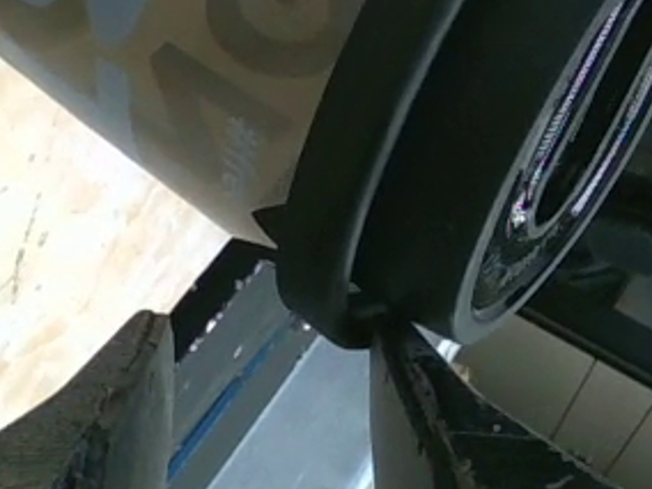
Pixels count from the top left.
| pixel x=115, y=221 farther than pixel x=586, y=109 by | 5.3 in |
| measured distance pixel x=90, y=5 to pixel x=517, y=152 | 2.5 in |
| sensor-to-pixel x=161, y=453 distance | 5.0 in |
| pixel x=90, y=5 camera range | 5.4 in |
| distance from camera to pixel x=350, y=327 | 5.3 in |
